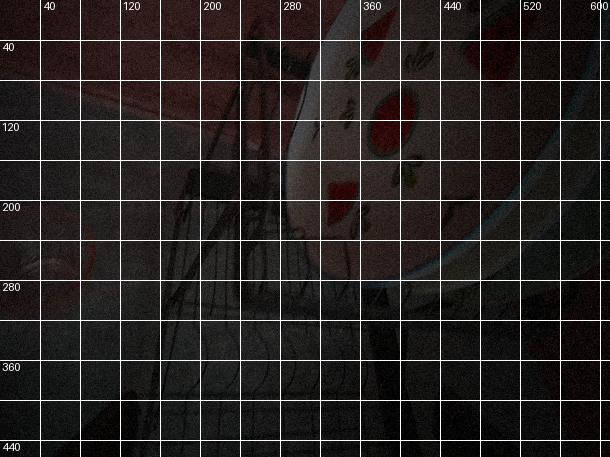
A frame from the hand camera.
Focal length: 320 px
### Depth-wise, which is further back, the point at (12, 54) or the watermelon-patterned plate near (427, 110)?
The point at (12, 54)

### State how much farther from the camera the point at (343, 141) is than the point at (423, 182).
About 6.6 cm

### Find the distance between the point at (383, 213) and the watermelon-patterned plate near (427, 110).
About 5.5 cm

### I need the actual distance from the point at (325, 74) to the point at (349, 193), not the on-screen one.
About 10.3 cm

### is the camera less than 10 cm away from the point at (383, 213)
No

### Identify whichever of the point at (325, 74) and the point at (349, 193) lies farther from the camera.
The point at (325, 74)

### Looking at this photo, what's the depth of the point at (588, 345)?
About 65.6 cm

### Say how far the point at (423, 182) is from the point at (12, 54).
About 53.6 cm

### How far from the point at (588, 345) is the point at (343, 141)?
About 71.6 cm

